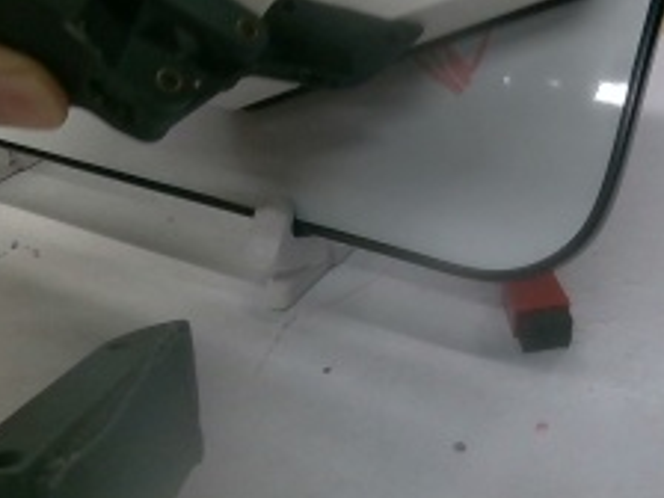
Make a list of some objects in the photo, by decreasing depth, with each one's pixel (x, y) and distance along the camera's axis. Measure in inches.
1. white plastic holder: [286, 265], 7.7 in
2. red and black block: [538, 309], 7.2 in

